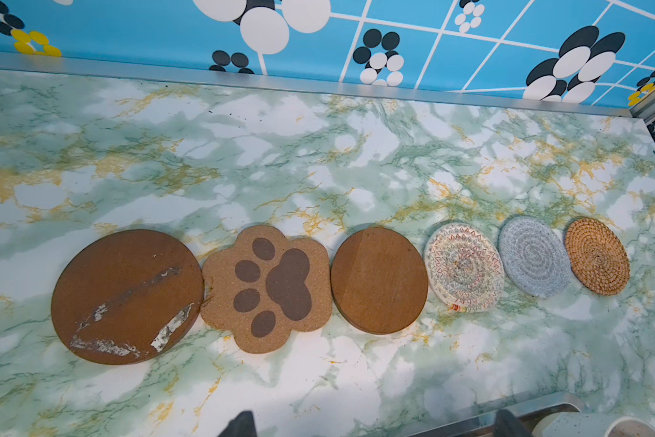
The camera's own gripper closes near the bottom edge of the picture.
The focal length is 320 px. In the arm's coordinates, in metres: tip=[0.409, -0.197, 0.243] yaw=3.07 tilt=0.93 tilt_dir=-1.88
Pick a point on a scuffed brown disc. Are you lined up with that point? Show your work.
Scuffed brown disc: at (129, 291)
Where the gripper would land if it went straight down: (292, 410)
Gap right in the picture ≈ -0.150 m
Gap up in the picture ≈ 0.091 m
Picture right, in the arm's axes = (cos(yaw), sin(yaw)) = (cos(3.07), sin(3.07)) = (-0.997, 0.072)
Picture up, in the arm's axes = (-sin(yaw), cos(yaw)) = (-0.072, -0.997)
Move = gap right × picture right + gap up × picture up = -0.150 × (-0.997, 0.072) + 0.091 × (-0.072, -0.997) = (0.143, -0.102) m
Target = tip + move = (0.409, -0.197) + (0.143, -0.102) = (0.552, -0.299) m
Length of the move = √(0.143² + (-0.102)²) = 0.176 m
Lined up (within 0.02 m)? 0.176 ≥ 0.02, so no
